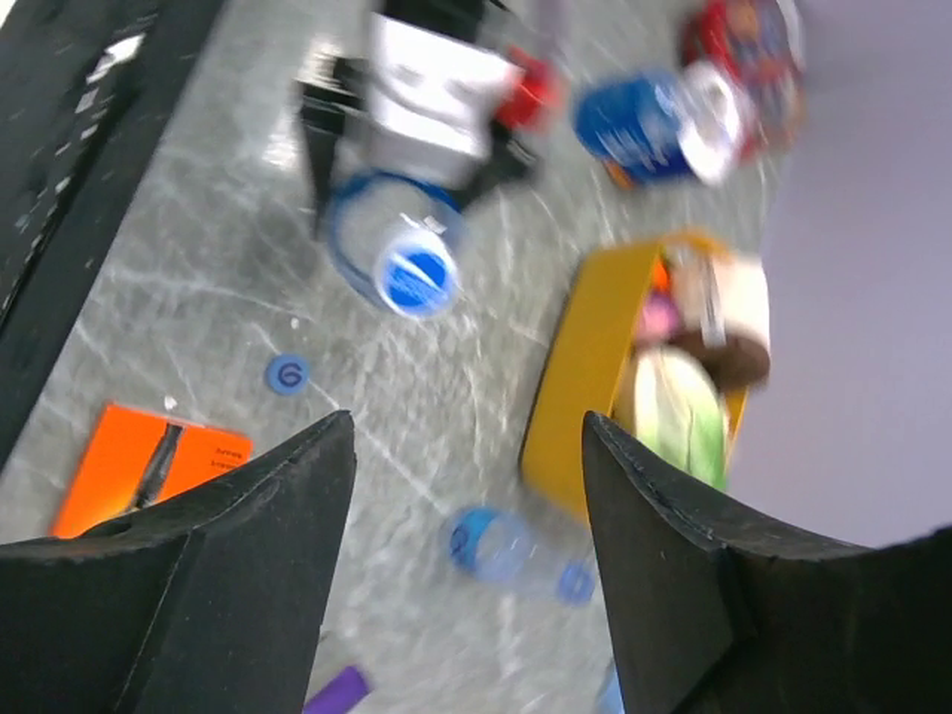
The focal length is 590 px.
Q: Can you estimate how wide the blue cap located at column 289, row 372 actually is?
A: 1.2 in.
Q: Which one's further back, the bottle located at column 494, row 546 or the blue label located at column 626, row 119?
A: The bottle.
